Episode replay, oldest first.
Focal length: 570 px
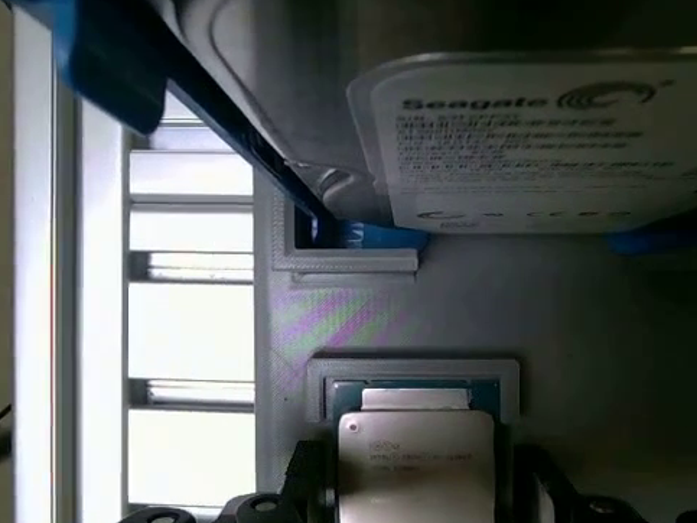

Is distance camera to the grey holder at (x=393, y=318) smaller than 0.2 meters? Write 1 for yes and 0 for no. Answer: 1
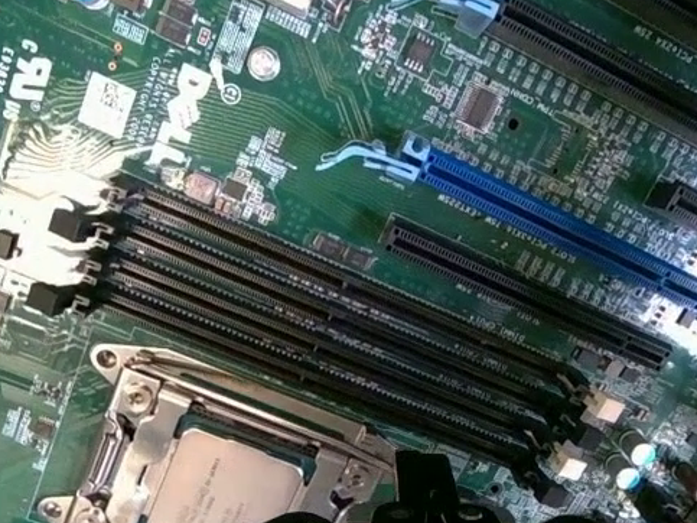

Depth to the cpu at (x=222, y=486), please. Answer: approx. 0.167 meters
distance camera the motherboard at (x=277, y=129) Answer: approx. 0.151 meters
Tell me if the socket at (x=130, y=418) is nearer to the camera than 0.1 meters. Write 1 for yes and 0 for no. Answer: 0
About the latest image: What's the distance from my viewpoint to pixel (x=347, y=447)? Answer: approx. 0.170 meters
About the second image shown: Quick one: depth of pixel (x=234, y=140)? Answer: approx. 0.151 meters
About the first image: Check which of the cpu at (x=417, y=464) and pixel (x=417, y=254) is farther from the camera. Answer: the cpu at (x=417, y=464)
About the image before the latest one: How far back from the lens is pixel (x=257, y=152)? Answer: approx. 0.081 meters
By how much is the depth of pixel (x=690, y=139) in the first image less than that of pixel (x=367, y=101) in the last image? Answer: 0.090 meters
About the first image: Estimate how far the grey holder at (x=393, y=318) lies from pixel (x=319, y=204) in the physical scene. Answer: approx. 0.050 meters
